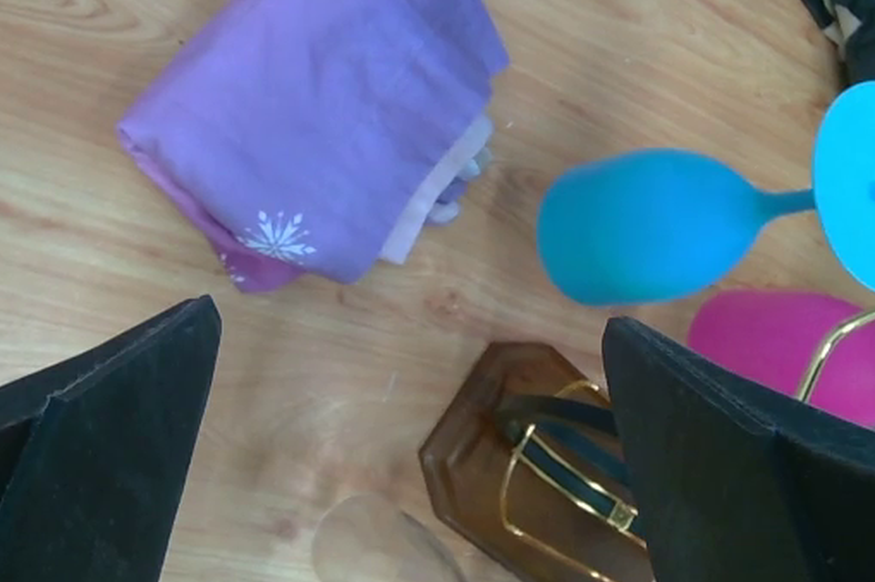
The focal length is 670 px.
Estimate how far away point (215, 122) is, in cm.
33.9
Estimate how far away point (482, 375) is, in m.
0.448
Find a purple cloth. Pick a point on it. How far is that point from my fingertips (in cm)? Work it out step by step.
Where the fingertips would meet: at (406, 319), depth ≈ 14.9 cm
Purple cloth: at (298, 122), depth ≈ 35.8 cm
Ahead = object depth - fingertip depth = 35.8 - 14.9 = 20.9 cm
Right of the fingertips ≈ -5.8 cm
Down from the fingertips ≈ -7.9 cm
Straight-line distance = √(ahead² + right² + down²) = √(20.9² + (-5.8)² + (-7.9)²) = 23.1 cm
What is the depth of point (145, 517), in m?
0.111
